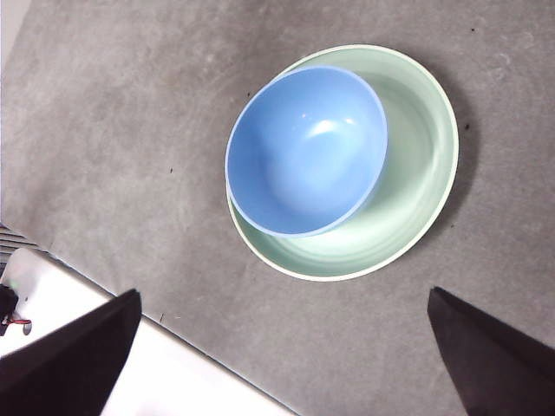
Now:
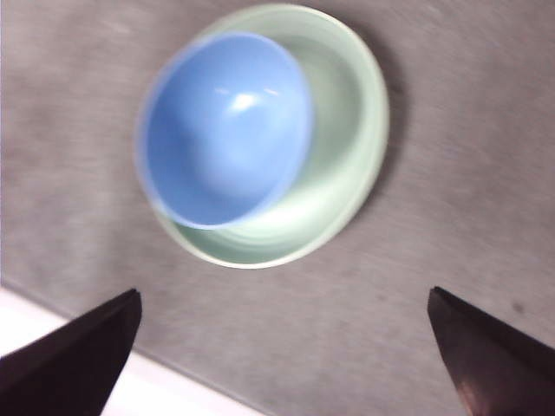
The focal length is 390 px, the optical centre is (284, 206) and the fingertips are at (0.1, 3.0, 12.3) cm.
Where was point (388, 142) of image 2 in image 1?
[456, 175]
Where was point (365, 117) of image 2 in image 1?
[436, 149]
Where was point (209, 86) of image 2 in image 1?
[292, 112]
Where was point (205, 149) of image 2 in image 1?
[281, 169]
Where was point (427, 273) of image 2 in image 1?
[493, 306]
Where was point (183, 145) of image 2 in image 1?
[262, 162]
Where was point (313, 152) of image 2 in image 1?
[385, 178]
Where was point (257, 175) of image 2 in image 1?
[329, 196]
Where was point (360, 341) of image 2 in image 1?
[420, 366]
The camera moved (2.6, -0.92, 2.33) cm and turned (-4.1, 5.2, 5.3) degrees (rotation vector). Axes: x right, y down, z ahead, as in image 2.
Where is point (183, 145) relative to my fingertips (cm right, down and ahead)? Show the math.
Same point in image 1: (262, 162)
Lens distortion: small
With the camera's turn undone = (262, 162) rotated by (4.1, -5.2, -5.3) degrees = (220, 137)
Shift in x = 220 - 183 = 37 px
Pixels from centre = 220 - 284 = -64 px
Depth = (focal length × move right - pixels from centre × move ahead) / shift = (390 × 2.6 - (-64) × 2.33) / 37 = (1014 - (-149.12)) / 37 = 1163.12 / 37 = 31.4 cm
Right of the camera = (x - centre x) × depth / focal length = (183 - 284) × 31.4 / 390 = -8.1 cm
Down from the camera = (y - centre y) × depth / focal length = (145 - 206) × 31.4 / 390 = -4.9 cm
From the fingertips = (right, down, depth) - fingertips = (-8.1, -4.9, 31.4) - (0.1, 3.0, 12.3) = (-8.2, -7.9, 19.1) cm
Is that point where the fingertips would close? no
